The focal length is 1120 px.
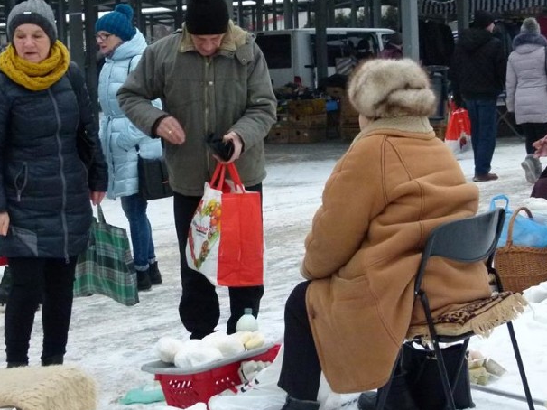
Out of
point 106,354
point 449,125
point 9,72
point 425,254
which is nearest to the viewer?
point 425,254

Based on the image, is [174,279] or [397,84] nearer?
[397,84]

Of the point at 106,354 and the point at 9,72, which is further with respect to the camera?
the point at 106,354

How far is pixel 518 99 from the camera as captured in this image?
12.1 meters

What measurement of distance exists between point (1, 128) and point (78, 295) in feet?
4.56

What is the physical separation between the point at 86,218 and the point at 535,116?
7.95 metres

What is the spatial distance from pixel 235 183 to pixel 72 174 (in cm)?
74

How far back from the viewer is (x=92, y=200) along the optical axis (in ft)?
17.4

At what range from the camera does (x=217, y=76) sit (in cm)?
524

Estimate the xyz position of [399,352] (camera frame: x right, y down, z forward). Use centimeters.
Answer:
(44, 52, 395)

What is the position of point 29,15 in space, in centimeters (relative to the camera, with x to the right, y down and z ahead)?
(-105, -81, 483)

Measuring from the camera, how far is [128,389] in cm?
517

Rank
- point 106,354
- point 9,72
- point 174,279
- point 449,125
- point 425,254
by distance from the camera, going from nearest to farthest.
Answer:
1. point 425,254
2. point 9,72
3. point 106,354
4. point 174,279
5. point 449,125

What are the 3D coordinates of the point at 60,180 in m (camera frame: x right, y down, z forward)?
(-0.93, -0.11, 4.89)

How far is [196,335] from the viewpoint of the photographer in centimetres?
538

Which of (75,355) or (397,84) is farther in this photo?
(75,355)

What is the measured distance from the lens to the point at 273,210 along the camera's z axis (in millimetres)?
10965

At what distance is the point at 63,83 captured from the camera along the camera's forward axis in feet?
16.3

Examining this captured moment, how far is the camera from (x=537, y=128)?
1228cm

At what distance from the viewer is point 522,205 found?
22.9 feet

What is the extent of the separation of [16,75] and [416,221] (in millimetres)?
1897

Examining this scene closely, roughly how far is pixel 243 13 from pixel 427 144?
136ft

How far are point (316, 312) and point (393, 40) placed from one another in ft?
62.5
